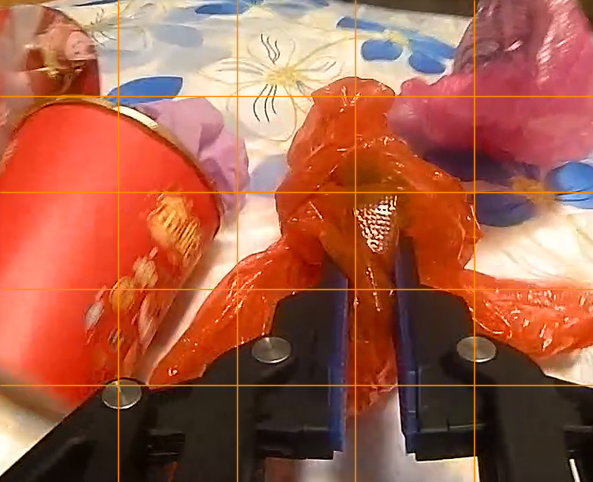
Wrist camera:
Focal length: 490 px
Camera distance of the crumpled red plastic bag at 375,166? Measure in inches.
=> 5.0 inches
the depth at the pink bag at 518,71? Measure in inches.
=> 5.6 inches
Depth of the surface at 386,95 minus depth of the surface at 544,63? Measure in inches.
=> 1.4 inches
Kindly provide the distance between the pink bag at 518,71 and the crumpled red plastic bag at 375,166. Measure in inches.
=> 2.6 inches
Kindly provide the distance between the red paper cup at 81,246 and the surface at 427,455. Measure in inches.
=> 3.8 inches
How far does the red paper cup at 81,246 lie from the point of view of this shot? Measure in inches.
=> 4.8 inches
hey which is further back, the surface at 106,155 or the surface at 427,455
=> the surface at 106,155
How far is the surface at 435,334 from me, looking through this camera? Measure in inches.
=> 3.4 inches
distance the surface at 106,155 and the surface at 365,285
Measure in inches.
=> 3.2 inches
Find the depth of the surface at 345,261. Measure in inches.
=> 4.5 inches
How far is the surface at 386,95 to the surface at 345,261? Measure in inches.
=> 3.3 inches
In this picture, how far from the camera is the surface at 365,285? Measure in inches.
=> 4.4 inches
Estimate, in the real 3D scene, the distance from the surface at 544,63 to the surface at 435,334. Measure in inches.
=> 4.1 inches
